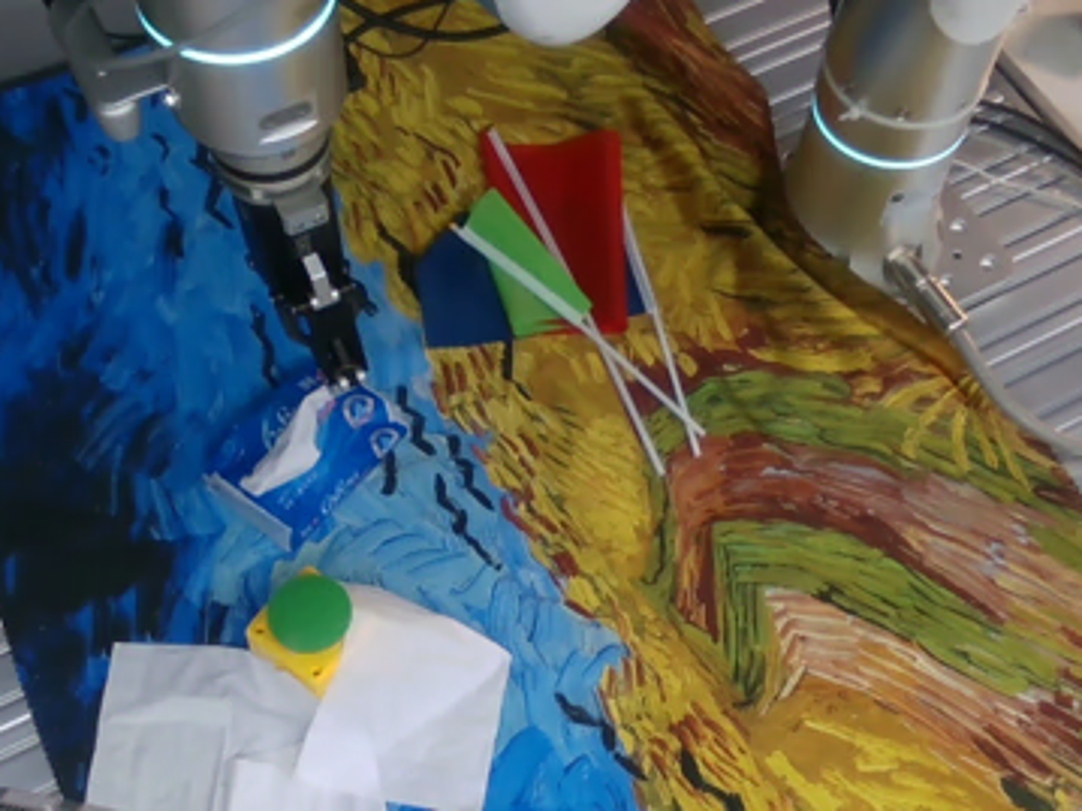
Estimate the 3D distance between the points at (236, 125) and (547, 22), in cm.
18.3
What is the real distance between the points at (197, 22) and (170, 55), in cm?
3.9
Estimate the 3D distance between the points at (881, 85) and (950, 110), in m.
0.059
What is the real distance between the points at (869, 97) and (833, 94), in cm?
4.0
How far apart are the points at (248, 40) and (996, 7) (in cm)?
54.2
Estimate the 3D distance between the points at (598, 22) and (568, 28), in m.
0.021
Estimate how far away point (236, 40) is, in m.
0.671
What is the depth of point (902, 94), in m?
1.019
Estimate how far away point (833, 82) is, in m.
1.063
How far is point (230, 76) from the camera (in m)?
0.695
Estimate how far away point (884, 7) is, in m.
0.977
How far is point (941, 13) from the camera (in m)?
0.945
